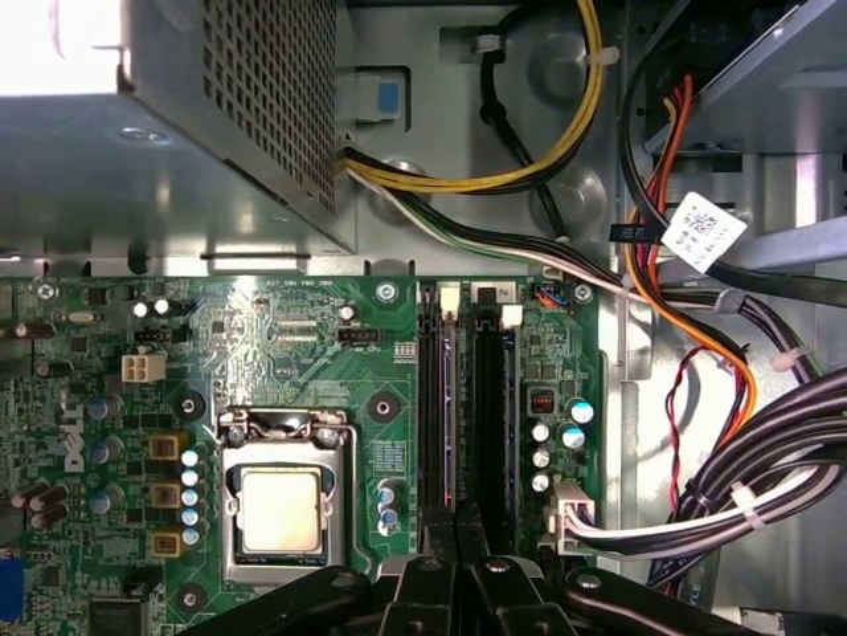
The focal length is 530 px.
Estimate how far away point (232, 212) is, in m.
0.12
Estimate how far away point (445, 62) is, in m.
0.20
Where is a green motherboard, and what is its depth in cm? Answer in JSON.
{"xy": [125, 371], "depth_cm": 19.0}
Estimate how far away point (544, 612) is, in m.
0.08
